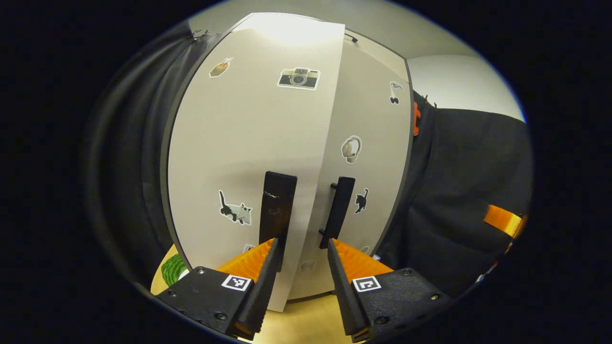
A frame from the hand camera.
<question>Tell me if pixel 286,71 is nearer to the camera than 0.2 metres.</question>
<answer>yes</answer>
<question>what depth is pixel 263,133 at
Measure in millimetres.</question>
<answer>approx. 114 millimetres</answer>
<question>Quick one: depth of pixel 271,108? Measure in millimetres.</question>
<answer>approx. 111 millimetres</answer>
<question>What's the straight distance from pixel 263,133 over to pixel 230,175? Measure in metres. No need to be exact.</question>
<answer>approx. 0.05 metres</answer>
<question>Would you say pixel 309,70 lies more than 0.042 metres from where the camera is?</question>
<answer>yes</answer>
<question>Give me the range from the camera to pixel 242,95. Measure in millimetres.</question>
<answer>approx. 107 millimetres</answer>
